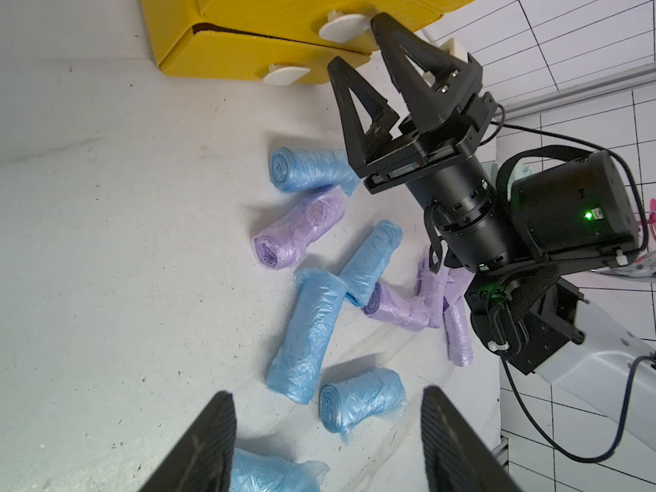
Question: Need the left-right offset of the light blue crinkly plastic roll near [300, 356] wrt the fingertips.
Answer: 17 millimeters left

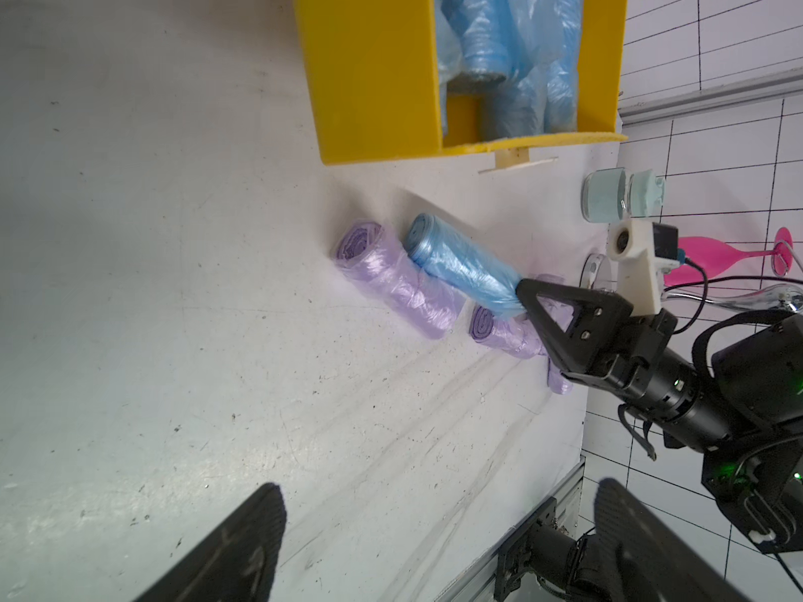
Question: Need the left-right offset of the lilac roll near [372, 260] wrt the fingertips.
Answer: 34 millimeters left

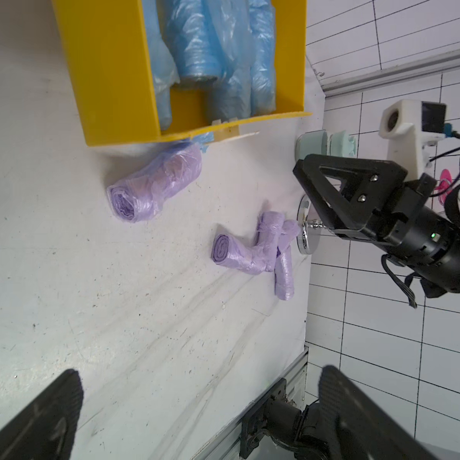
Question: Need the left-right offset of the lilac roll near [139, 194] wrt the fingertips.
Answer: 44 millimeters left

